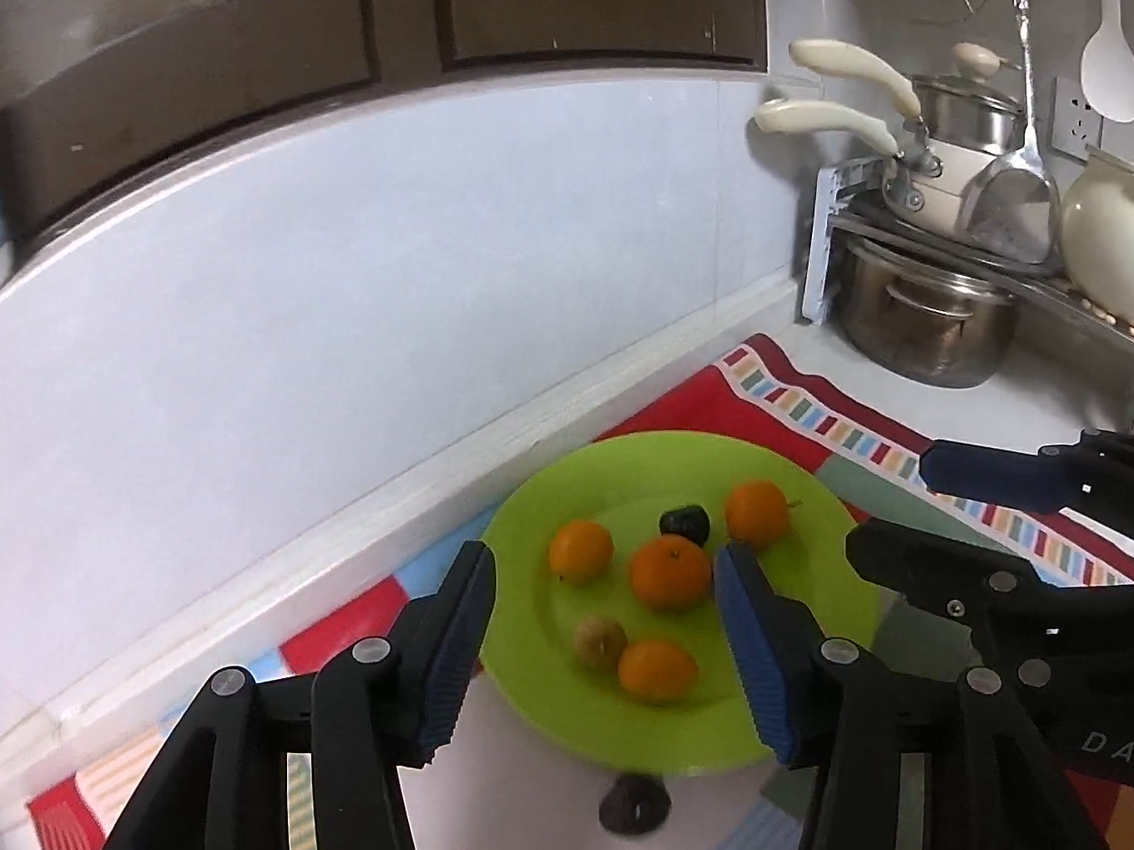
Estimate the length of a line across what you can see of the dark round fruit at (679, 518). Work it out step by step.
Real span: about 2.8 cm
Edges: (662, 513), (710, 529)
Apparent span = sqrt((710 - 662)^2 + (529 - 513)^2) = 51 px
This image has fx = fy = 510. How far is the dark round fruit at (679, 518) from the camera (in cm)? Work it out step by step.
Distance = focal length * real span / apparent span = 510 * 2.8 / 51 = 28.0 cm
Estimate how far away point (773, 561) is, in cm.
26.9
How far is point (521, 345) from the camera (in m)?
0.289
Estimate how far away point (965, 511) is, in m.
0.287
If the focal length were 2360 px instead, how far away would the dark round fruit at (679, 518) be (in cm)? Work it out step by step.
Distance = focal length * real span / apparent span = 2360 * 2.8 / 51 = 129.6 cm
